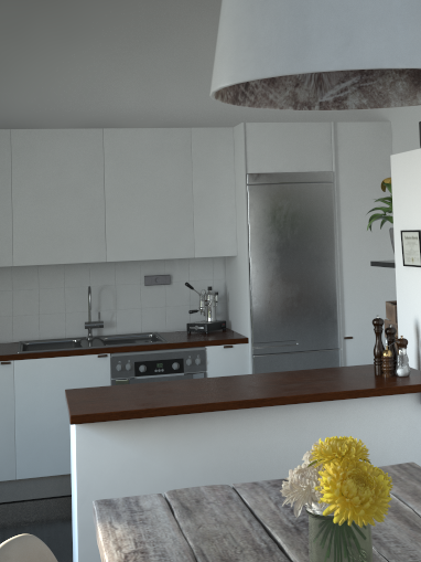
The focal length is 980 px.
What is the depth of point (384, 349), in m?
4.729
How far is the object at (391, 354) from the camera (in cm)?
467.3
